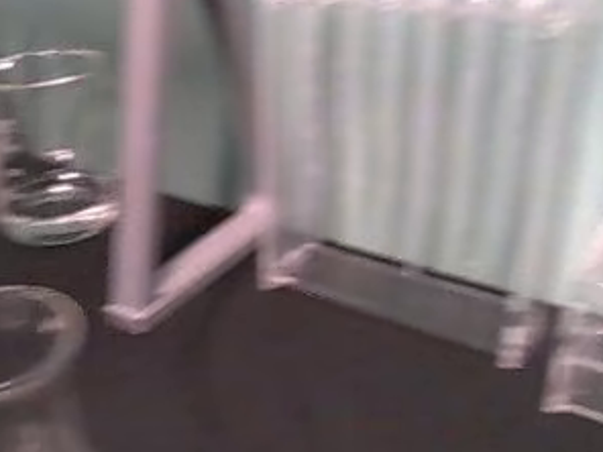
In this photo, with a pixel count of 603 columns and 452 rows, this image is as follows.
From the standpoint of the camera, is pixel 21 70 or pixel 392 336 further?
pixel 21 70

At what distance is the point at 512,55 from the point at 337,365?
185mm

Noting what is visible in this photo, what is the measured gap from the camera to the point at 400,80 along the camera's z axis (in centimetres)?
47.1

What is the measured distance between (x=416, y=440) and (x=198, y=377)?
115mm

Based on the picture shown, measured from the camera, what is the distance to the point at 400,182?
501mm

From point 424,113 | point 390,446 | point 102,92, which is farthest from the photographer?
point 102,92

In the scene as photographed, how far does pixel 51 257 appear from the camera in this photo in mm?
529

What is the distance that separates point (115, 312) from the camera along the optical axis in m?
0.45

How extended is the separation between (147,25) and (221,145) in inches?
7.02

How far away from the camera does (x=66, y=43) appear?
0.62m

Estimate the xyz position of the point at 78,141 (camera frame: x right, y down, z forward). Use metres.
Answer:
(-0.179, -0.068, 0.629)

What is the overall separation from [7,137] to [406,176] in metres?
0.26

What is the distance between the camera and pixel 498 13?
38.1 cm

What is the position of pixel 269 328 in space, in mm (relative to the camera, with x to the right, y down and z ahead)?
(-19, 59, 457)

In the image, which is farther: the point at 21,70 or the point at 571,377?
the point at 21,70

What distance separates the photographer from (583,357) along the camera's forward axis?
0.42m

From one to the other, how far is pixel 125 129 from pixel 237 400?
155mm

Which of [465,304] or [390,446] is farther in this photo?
[465,304]

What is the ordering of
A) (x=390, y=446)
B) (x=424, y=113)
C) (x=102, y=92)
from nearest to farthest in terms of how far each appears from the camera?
(x=390, y=446) < (x=424, y=113) < (x=102, y=92)

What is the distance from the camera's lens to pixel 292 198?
492 millimetres

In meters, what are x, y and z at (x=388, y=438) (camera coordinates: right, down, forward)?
(0.039, 0.099, 0.379)

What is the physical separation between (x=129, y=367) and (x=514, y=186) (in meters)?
0.23

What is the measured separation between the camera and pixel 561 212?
0.46 m
